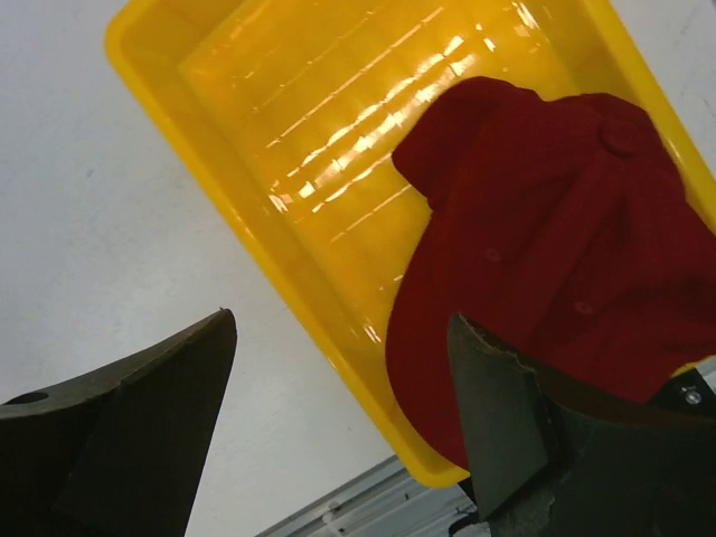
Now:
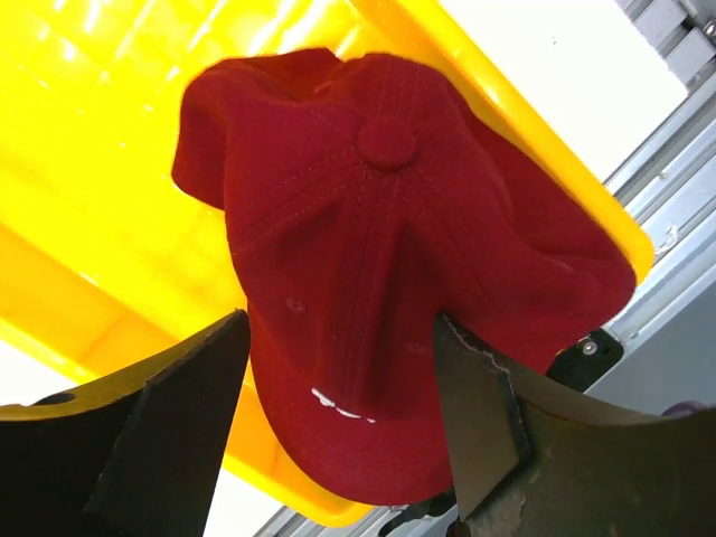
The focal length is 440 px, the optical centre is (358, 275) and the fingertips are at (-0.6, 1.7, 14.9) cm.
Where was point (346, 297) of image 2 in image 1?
[553, 248]
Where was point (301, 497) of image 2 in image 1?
[409, 448]
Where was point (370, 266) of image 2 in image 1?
[582, 228]
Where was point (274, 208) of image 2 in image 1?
[523, 168]
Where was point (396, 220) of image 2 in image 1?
[616, 194]
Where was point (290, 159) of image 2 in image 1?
[546, 135]
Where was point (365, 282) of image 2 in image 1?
[573, 239]
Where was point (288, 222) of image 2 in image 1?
[530, 179]
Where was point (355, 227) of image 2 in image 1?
[581, 196]
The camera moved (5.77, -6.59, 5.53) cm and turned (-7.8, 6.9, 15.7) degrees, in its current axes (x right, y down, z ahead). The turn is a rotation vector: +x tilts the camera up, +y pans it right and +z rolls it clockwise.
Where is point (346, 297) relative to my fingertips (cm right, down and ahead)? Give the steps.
Match in image 1: (553, 248)
Lens distortion: small
Corrected for the turn = (553, 248) rotated by (7.8, -6.9, -15.7) degrees = (475, 146)
Shift in y = 146 - 297 = -151 px
Pixels from centre = 146 - 275 = -129 px
Depth = (focal length * move down - pixels from centre * move ahead) / shift = (440 * (-6.59) - (-129) * 5.53) / (-151) = (-2899.6 - (-713.37)) / (-151) = -2186.23 / (-151) = 14.5 cm
Right of the camera = (x - centre x) * depth / focal length = (346 - 358) * 14.5 / 440 = -0.4 cm
Down from the camera = (y - centre y) * depth / focal length = (297 - 275) * 14.5 / 440 = 0.7 cm
From the fingertips = (right, down, depth) - fingertips = (-0.4, 0.7, 14.5) - (-0.6, 1.7, 14.9) = (0.2, -1.0, -0.4) cm
Is that point where the fingertips would close? yes
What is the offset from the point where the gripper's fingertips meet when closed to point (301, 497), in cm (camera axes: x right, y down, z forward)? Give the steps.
Match in image 1: (409, 448)
Lens distortion: small
Corrected for the turn = (409, 448) rotated by (7.8, -6.9, -15.7) degrees = (390, 369)
Shift in y = 369 - 497 = -128 px
Pixels from centre = 369 - 275 = 94 px
Depth = (focal length * move down - pixels from centre * move ahead) / shift = (440 * (-6.59) - 94 * 5.53) / (-128) = (-2899.6 - 519.82) / (-128) = -3419.42 / (-128) = 26.7 cm
Right of the camera = (x - centre x) * depth / focal length = (301 - 358) * 26.7 / 440 = -3.5 cm
Down from the camera = (y - centre y) * depth / focal length = (497 - 275) * 26.7 / 440 = 13.5 cm
From the fingertips = (right, down, depth) - fingertips = (-3.5, 13.5, 26.7) - (-0.6, 1.7, 14.9) = (-2.9, 11.8, 11.8) cm
Is that point where the fingertips would close? no
